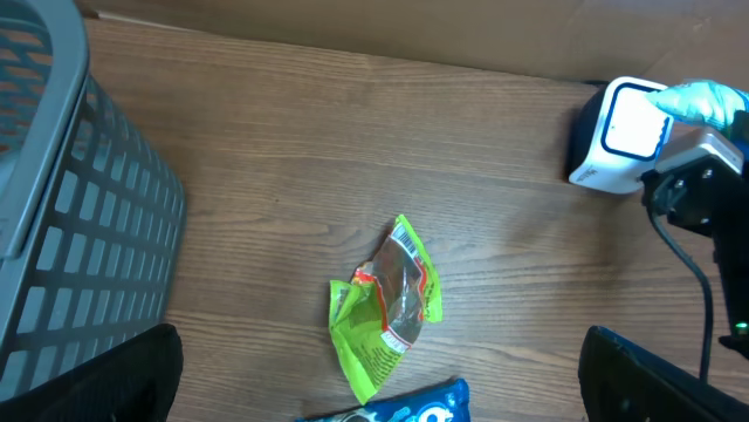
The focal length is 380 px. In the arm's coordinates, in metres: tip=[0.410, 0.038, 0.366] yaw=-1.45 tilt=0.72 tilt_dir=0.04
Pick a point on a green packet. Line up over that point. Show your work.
Green packet: at (383, 305)
Spot straight below the gripper: (351, 322)
Offset right in the picture ≈ 0.032 m
Offset up in the picture ≈ 0.018 m
Picture right, in the arm's axes = (cos(yaw), sin(yaw)) = (cos(-1.45), sin(-1.45)) = (0.121, -0.993)
Picture up, in the arm's axes = (-sin(yaw), cos(yaw)) = (0.993, 0.121)
Move = offset right × picture right + offset up × picture up = 0.032 × (0.121, -0.993) + 0.018 × (0.993, 0.121) = (0.022, -0.030) m
Goal = tip + move = (0.410, 0.038) + (0.022, -0.030) = (0.432, 0.008) m
Length of the move = √(0.022² + (-0.030)²) = 0.037 m
Lined up already (within 0.02 m)? 0.037 ≥ 0.02, so no
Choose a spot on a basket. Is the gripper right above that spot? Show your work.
Basket: at (91, 194)
Spot straight below the gripper: (351, 322)
Offset right in the picture ≈ -0.191 m
Offset up in the picture ≈ 0.088 m
Picture right, in the arm's axes = (cos(yaw), sin(yaw)) = (cos(-1.45), sin(-1.45)) = (0.121, -0.993)
Picture up, in the arm's axes = (-sin(yaw), cos(yaw)) = (0.993, 0.121)
Move = offset right × picture right + offset up × picture up = -0.191 × (0.121, -0.993) + 0.088 × (0.993, 0.121) = (0.064, 0.200) m
Goal = tip + move = (0.410, 0.038) + (0.064, 0.200) = (0.474, 0.238) m
Length of the move = √(0.064² + 0.200²) = 0.210 m
Lined up (within 0.02 m)? 0.210 ≥ 0.02, so no
